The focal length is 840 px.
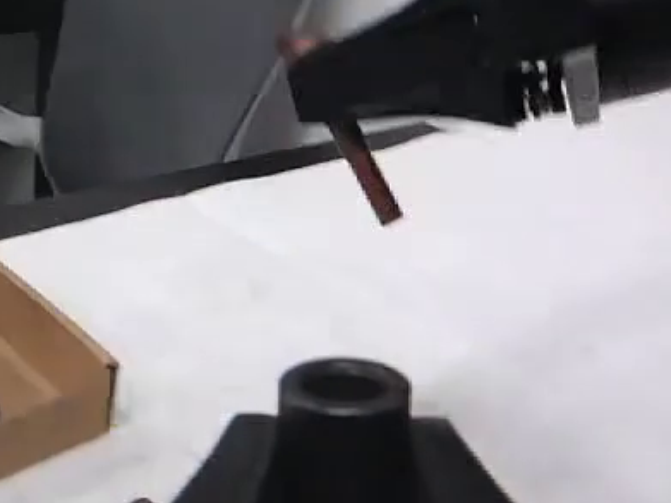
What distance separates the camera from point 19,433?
378 millimetres

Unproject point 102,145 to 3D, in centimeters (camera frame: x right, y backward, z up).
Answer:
(-32.7, -118.6, 14.9)

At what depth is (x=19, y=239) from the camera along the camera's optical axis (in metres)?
0.598

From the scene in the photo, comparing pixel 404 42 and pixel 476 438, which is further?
pixel 476 438

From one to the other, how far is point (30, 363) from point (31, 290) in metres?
0.039

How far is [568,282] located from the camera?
656 millimetres

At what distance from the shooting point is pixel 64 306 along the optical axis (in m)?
0.525

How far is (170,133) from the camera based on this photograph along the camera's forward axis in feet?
3.547

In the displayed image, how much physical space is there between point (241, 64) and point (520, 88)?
0.776 metres

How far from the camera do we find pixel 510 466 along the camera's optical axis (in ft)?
1.458

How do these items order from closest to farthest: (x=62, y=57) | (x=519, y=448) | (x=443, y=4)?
(x=443, y=4) → (x=519, y=448) → (x=62, y=57)

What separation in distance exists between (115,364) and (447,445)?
0.332 metres

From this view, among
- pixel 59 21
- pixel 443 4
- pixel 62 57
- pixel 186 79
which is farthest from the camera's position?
pixel 59 21

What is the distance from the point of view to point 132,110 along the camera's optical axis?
44.60 inches

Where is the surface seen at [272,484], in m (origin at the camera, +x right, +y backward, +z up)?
(-0.008, -0.102, -0.028)

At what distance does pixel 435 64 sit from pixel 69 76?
3.515 ft

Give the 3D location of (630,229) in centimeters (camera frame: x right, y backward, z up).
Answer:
(26.7, -77.2, 2.0)

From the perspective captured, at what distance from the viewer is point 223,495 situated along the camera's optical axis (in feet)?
0.299

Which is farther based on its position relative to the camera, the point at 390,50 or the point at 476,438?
the point at 476,438

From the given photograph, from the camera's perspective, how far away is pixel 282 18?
3.158 feet

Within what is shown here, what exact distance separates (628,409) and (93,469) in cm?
30.8

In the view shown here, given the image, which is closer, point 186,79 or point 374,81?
point 374,81

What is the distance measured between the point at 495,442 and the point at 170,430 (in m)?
0.174
